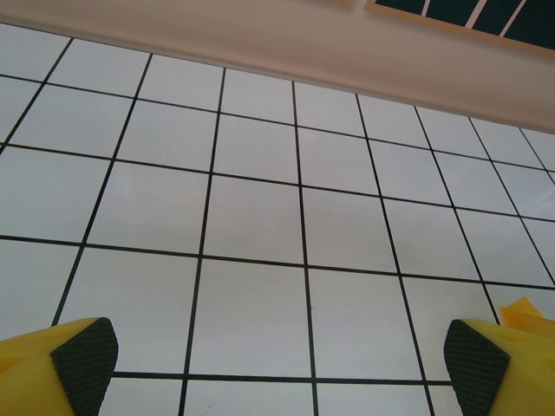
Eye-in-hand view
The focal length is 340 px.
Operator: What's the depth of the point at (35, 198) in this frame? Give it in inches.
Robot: 12.0 inches
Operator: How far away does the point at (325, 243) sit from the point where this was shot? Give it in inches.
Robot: 13.8 inches
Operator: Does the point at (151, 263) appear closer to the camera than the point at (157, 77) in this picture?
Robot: yes
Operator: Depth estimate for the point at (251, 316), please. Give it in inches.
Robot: 11.4 inches
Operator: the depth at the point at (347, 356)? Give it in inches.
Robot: 11.3 inches
